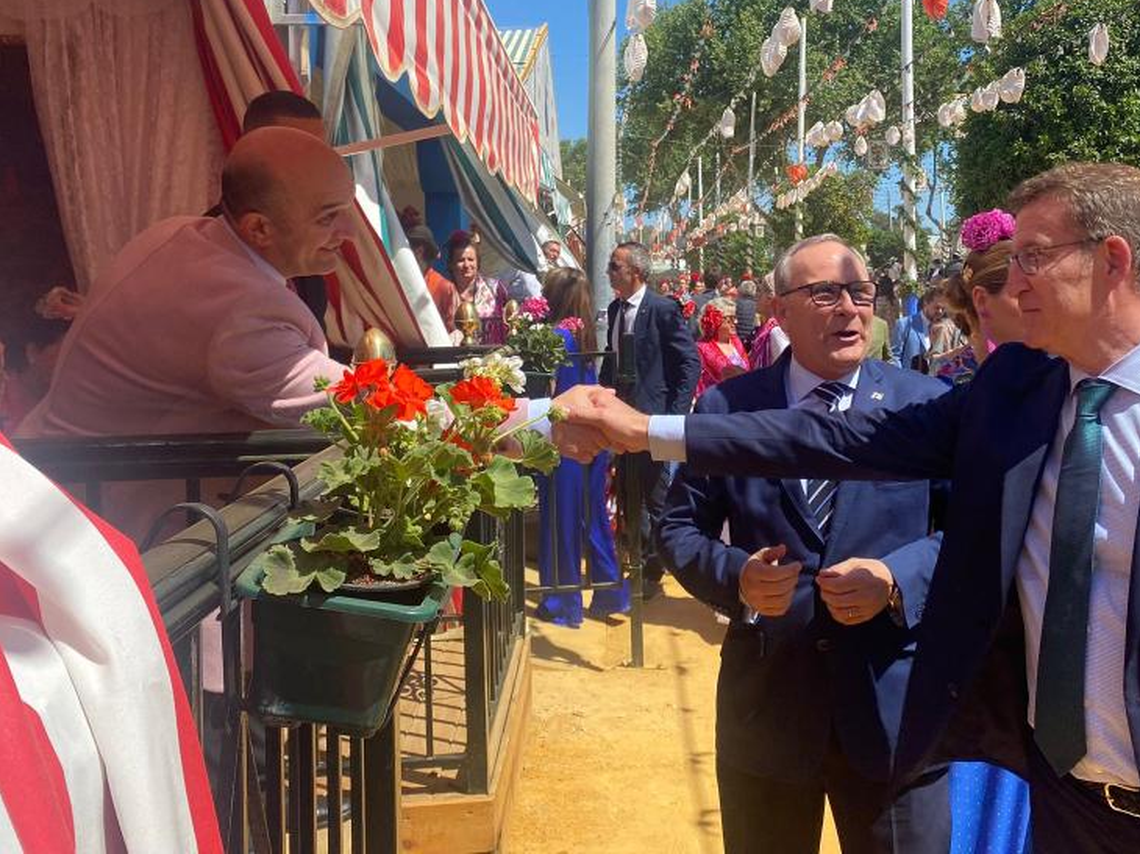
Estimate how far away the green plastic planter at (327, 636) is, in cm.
175.3
